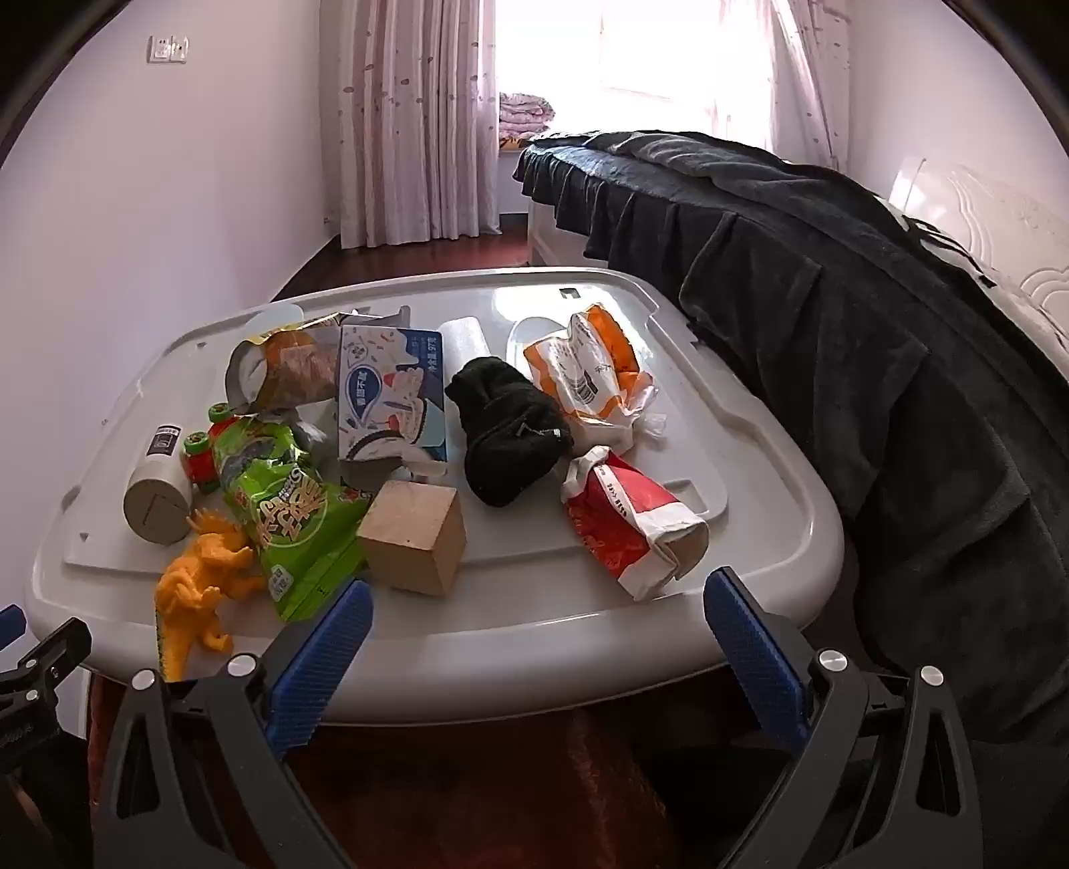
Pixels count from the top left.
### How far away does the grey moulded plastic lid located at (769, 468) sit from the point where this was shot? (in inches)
I'd estimate 9.5 in.

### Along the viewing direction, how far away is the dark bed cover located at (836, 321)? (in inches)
It's about 8.8 in away.

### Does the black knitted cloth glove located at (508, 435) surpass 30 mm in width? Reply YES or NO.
YES

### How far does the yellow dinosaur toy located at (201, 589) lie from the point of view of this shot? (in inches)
5.0 in, roughly.

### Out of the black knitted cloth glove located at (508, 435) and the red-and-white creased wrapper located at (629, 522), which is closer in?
Closer: the red-and-white creased wrapper

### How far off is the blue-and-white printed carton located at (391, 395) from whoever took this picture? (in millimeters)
184 mm or so.

